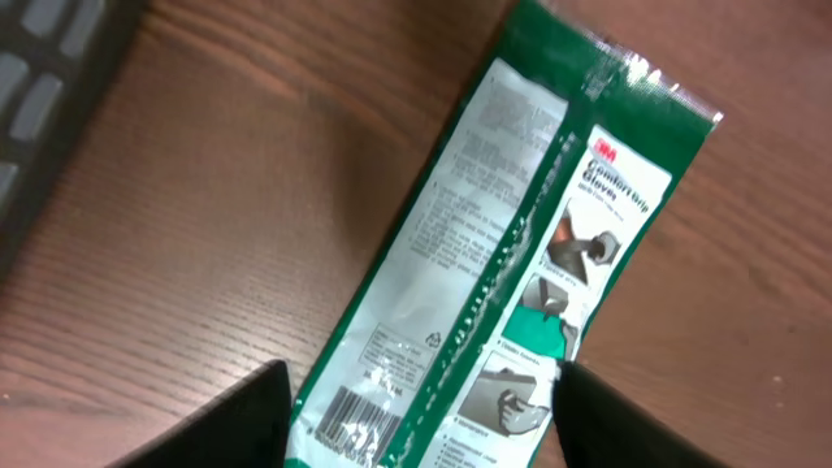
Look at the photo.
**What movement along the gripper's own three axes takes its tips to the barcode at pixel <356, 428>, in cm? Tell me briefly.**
3.2 centimeters left, 11.3 centimeters down and 8.0 centimeters forward in the gripper frame.

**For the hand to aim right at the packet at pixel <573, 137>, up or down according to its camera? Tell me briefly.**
Direction: up.

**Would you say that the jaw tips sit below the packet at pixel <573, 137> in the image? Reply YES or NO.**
YES.

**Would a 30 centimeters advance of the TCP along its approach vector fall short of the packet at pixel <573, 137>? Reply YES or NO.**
NO

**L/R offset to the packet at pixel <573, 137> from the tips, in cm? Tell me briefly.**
It comes to 8.7 centimeters right.

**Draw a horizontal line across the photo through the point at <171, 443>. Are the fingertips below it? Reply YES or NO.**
NO.

